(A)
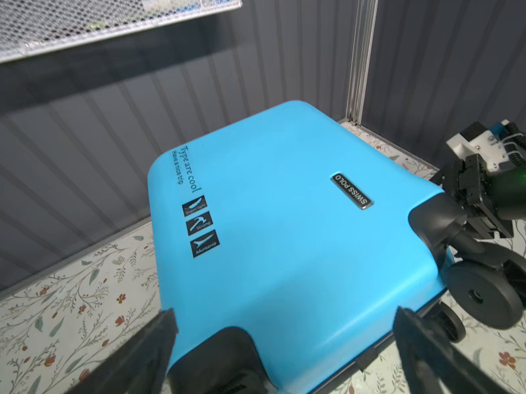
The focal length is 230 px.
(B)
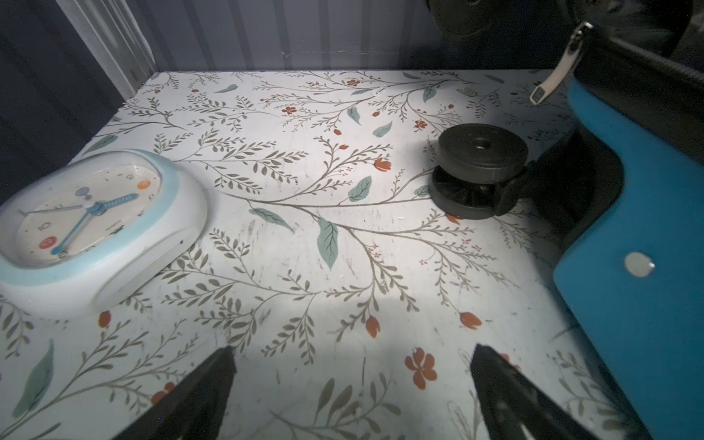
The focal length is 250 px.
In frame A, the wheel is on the right.
